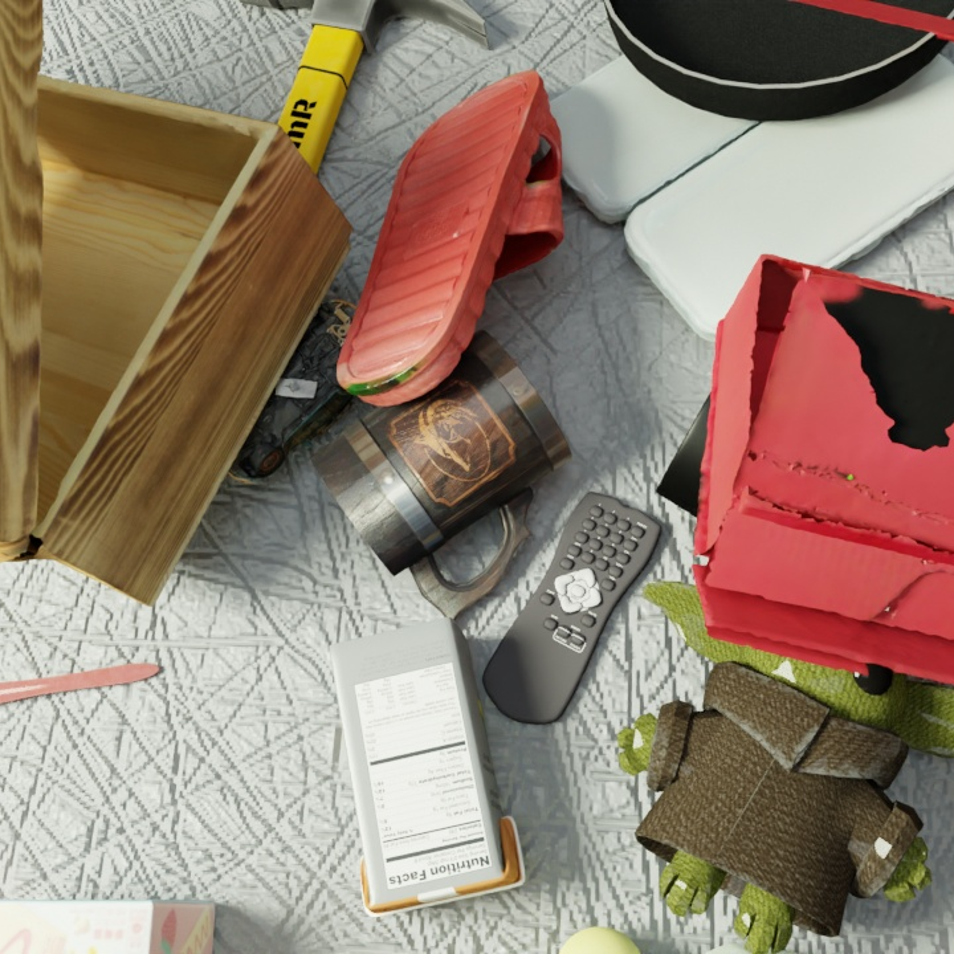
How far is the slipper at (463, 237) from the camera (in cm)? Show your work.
Edge pixels: (554, 117), (336, 377)
True span across the view ≈ 17.9 cm
Span in the image = √((554 - 336)² + (377 - 117)²) = 339 px
Focal length ≈ 1220 px
Distance = focal length × true span / span in the image = 1220 × 17.9 / 339 = 64.4 cm
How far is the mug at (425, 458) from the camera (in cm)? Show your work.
Edge pixels: (366, 546), (552, 412)
True span across the view ≈ 11.6 cm
Span in the image = √((552 - 366)² + (546 - 412)²) = 229 px
Distance = focal length × true span / span in the image = 1220 × 11.6 / 229 = 61.8 cm
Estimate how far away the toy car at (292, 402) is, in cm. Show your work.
Edge pixels: (349, 302), (250, 483)
True span across the view ≈ 11.1 cm
Span in the image = √((349 - 250)² + (483 - 302)²) = 206 px
Distance = focal length × true span / span in the image = 1220 × 11.1 / 206 = 65.7 cm
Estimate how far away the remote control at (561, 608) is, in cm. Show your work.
Edge pixels: (627, 504), (507, 717)
True span across the view ≈ 12.3 cm
Span in the image = √((627 - 507)² + (717 - 504)²) = 244 px
Distance = focal length × true span / span in the image = 1220 × 12.3 / 244 = 61.5 cm
